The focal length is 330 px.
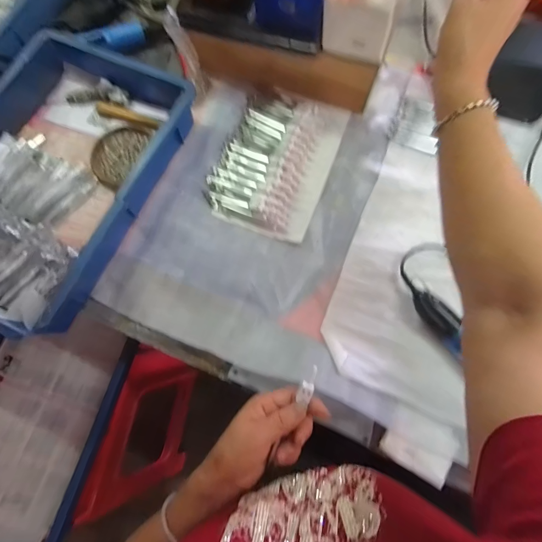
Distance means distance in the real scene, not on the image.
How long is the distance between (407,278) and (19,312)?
0.524m

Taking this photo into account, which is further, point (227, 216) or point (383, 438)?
point (227, 216)

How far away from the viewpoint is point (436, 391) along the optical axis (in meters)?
0.435

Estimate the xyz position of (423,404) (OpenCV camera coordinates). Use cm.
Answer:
(20.2, 17.7, 43.8)

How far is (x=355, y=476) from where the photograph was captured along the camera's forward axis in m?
0.309

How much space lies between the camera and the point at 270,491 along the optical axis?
1.073 ft

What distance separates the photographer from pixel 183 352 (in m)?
0.473

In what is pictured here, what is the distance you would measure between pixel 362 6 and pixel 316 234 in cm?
29.6

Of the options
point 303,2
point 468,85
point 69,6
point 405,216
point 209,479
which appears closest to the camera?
point 468,85

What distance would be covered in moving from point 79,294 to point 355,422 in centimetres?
41.0

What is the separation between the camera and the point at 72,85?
23.15 inches

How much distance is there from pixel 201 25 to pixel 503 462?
2.113 ft

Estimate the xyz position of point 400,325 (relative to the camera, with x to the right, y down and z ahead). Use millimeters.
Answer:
(180, 76, 459)

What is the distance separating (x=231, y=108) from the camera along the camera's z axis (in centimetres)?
56.8

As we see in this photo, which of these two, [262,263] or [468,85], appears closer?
[468,85]

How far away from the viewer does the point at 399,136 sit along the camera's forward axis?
56.5 centimetres

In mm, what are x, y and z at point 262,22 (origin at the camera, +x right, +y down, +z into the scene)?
(-12, -350, 465)

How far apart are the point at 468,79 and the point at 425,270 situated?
253mm

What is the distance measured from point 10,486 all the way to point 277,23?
873 millimetres

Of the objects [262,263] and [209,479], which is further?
[262,263]

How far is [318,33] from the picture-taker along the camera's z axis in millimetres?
459

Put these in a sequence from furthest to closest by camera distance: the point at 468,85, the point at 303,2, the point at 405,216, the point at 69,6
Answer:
the point at 69,6 → the point at 405,216 → the point at 303,2 → the point at 468,85

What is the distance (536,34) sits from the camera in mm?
512
